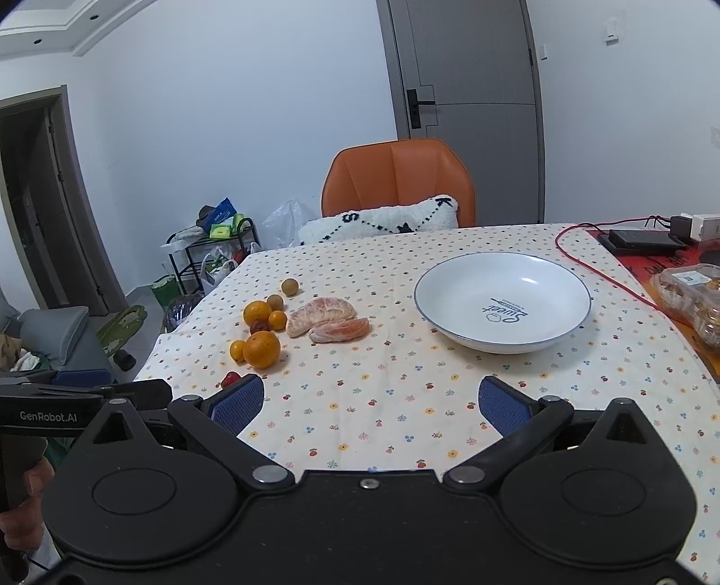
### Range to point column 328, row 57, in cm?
159.1 cm

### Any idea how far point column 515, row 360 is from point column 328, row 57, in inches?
77.8 in

